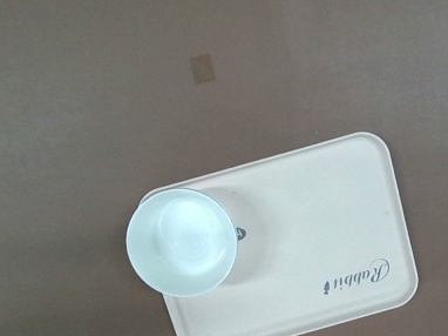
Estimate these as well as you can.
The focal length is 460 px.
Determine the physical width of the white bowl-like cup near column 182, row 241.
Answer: 121 mm
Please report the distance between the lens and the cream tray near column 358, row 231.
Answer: 554 mm
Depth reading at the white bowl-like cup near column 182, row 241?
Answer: 530 mm
